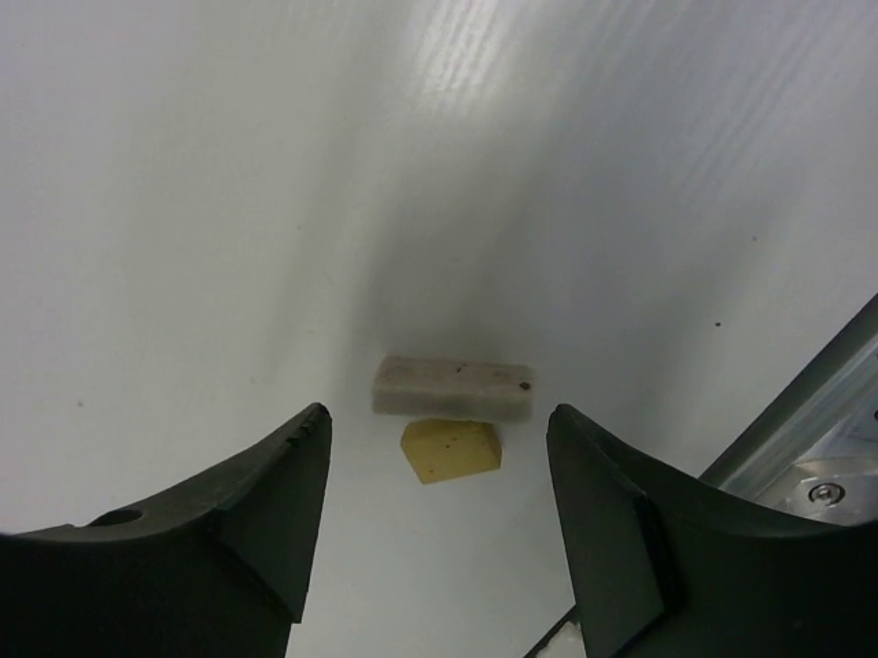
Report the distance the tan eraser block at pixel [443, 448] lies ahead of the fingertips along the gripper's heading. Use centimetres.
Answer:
1.6 centimetres
